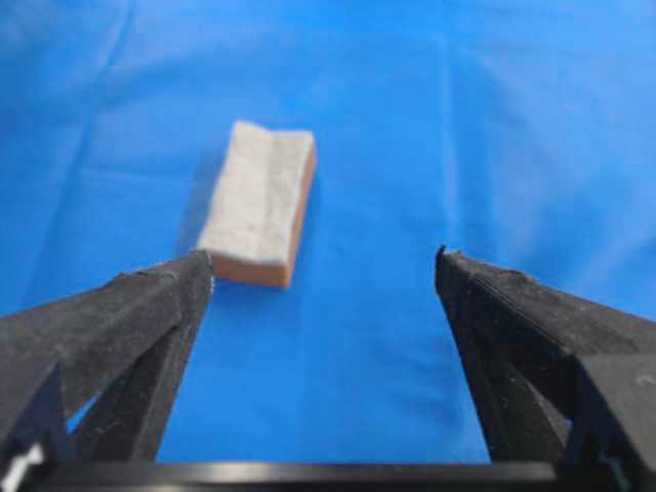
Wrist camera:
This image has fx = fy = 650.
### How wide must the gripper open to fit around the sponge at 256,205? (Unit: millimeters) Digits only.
57

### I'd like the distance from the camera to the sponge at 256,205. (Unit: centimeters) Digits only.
38.0

